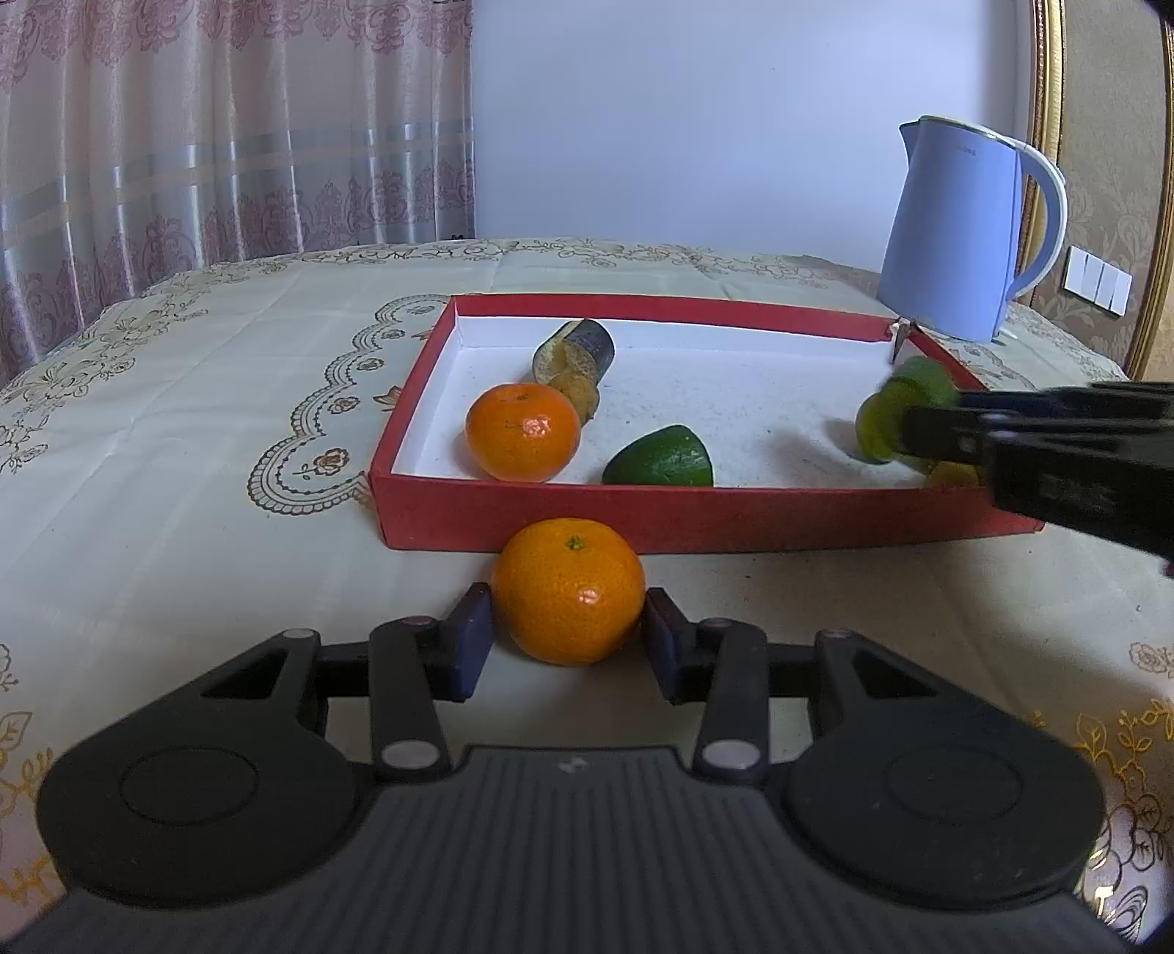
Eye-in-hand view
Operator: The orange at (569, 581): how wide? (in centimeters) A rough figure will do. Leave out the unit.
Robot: 4
